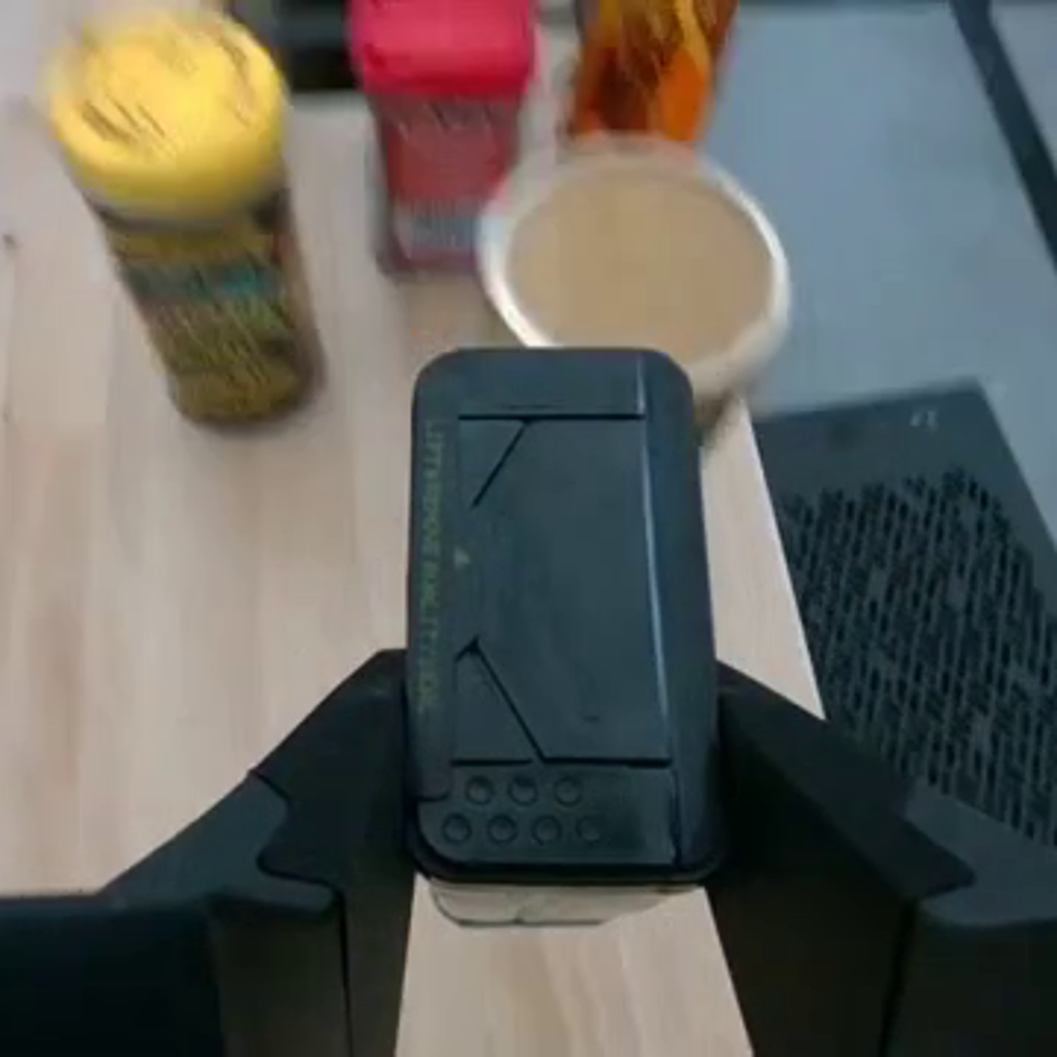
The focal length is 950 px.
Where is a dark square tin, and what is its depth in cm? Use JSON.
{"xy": [562, 620], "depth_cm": 9.2}
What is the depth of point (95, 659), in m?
0.406
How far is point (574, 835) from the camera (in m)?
0.085
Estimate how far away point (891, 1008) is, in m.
0.063
